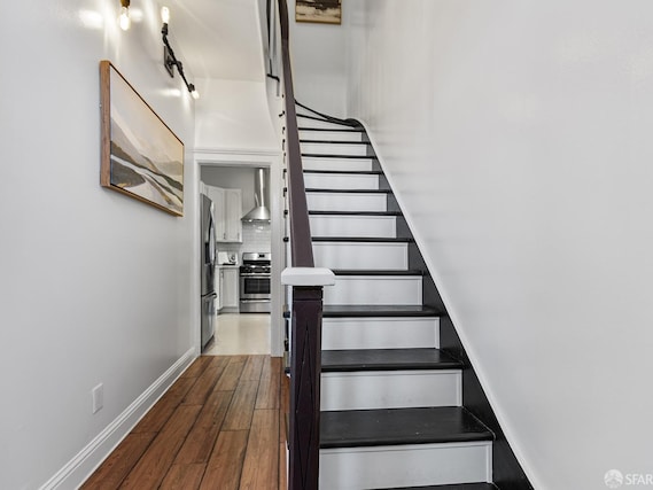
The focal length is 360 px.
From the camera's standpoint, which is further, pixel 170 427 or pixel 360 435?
pixel 170 427

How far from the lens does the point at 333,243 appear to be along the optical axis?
82.9 inches

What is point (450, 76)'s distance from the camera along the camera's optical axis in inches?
64.9

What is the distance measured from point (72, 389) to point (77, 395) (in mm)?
49

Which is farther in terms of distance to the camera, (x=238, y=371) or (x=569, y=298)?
(x=238, y=371)

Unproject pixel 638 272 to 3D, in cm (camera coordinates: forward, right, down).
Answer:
(80, 67, 6)

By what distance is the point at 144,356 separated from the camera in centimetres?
225

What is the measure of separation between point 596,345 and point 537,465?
18.0 inches

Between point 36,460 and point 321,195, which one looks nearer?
point 36,460

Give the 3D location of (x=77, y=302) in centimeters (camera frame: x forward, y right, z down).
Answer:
(155, -109, 25)

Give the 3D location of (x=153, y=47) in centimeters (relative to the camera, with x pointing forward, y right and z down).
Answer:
(244, -119, -136)

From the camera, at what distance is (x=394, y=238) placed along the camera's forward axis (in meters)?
2.27

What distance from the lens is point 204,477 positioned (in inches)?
63.0

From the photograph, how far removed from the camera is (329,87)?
4.56 metres

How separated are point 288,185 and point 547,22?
90cm

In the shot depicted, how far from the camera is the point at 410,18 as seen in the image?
7.06 ft

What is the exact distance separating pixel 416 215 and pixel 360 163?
1081mm

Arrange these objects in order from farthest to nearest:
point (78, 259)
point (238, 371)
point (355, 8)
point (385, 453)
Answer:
point (355, 8) > point (238, 371) > point (78, 259) > point (385, 453)

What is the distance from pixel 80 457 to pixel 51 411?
0.34 metres

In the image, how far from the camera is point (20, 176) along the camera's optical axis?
1.22 meters

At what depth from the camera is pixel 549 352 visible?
106cm

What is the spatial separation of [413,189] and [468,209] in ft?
2.10

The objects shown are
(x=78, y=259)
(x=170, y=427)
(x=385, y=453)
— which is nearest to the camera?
(x=385, y=453)
